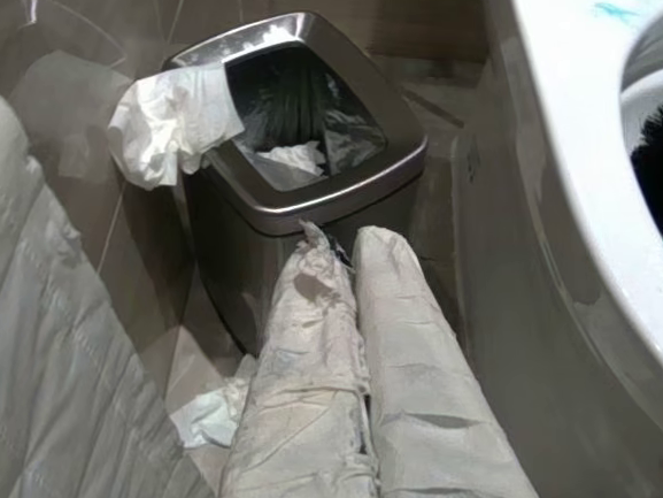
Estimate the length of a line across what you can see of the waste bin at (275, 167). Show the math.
Physical size ≈ 22.0 cm
Edges: (190, 219), (400, 93)
Size in the image = √((400 - 190)² + (219 - 93)²) = 245 px
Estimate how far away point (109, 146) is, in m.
0.580
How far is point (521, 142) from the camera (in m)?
0.494
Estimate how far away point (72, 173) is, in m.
0.509
